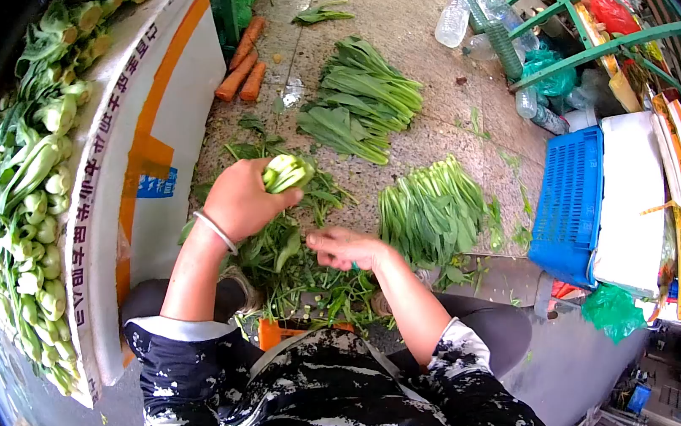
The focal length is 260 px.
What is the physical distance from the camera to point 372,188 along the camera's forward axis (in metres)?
0.62

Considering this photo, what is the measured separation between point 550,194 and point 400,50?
2.350 feet

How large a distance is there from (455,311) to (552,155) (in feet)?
2.52

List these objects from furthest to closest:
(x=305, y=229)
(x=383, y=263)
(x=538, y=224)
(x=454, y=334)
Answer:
(x=538, y=224) → (x=305, y=229) → (x=383, y=263) → (x=454, y=334)

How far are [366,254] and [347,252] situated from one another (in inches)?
1.18

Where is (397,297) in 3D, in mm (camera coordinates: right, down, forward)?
(85, 126, 371)

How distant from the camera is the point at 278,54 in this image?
57.5 cm

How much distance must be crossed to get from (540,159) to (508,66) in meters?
0.39

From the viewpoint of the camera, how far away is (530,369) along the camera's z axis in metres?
1.04

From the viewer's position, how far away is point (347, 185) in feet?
2.00

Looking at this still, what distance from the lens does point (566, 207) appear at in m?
0.62

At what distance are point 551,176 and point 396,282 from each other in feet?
2.72

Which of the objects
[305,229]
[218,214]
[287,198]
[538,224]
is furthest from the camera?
[538,224]

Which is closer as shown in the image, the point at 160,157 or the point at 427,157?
the point at 160,157

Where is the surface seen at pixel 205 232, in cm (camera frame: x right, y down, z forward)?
(-12.1, 1.4, 21.0)

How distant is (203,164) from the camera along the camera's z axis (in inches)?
21.06

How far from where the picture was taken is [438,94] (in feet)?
2.23

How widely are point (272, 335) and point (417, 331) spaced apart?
0.47 meters

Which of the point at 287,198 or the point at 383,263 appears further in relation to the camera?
the point at 383,263

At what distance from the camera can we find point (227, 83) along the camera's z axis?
19.95 inches

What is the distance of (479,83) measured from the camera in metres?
0.72

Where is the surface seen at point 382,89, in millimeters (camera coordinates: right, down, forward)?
(85, -272, 517)

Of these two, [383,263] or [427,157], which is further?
[427,157]
